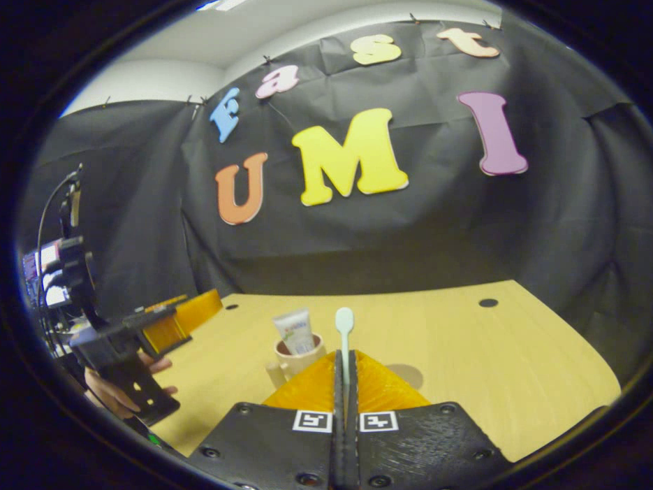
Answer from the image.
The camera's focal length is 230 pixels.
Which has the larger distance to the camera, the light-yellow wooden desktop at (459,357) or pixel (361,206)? pixel (361,206)
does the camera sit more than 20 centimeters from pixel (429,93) Yes.
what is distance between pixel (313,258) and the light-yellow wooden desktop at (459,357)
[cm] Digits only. 56.7
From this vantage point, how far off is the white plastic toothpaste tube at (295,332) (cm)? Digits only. 27.1
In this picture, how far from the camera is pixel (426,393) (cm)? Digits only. 23.4
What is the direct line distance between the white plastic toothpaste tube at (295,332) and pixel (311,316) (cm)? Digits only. 36.4
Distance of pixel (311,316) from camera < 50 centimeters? No.
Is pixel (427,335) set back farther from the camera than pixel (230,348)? No.
